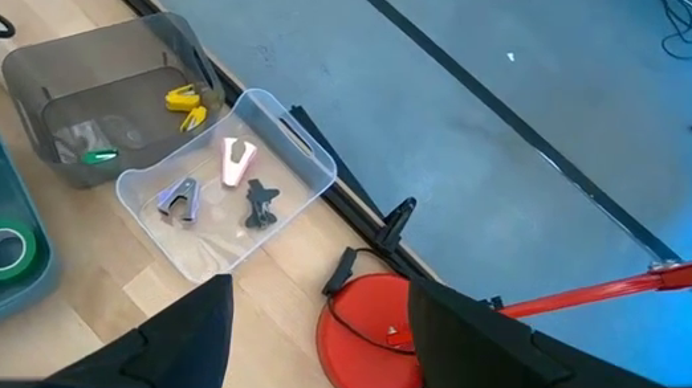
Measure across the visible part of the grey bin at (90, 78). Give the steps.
Real size ≈ 16.2 cm
Edge pixels: (95, 30), (143, 168)
Size in the image = sqrt((143 - 95)^2 + (168 - 30)^2) = 146 px
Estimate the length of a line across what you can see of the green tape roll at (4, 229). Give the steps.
Real size ≈ 6.1 cm
Edge pixels: (7, 219), (12, 279)
Size in the image = sqrt((12 - 7)^2 + (279 - 219)^2) = 60 px
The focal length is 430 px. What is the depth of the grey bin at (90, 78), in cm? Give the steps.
Depth = focal length * real size / size in the image = 430 * 16.2 / 146 = 47.7 cm
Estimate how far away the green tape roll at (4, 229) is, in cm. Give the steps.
Depth = focal length * real size / size in the image = 430 * 6.1 / 60 = 43.7 cm
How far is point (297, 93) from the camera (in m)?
1.618
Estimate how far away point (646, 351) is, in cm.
154.5
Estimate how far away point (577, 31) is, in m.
2.057
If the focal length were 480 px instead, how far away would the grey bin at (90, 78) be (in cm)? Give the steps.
Depth = focal length * real size / size in the image = 480 * 16.2 / 146 = 53.3 cm
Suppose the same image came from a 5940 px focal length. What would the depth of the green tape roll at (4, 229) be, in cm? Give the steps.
Depth = focal length * real size / size in the image = 5940 * 6.1 / 60 = 603.9 cm
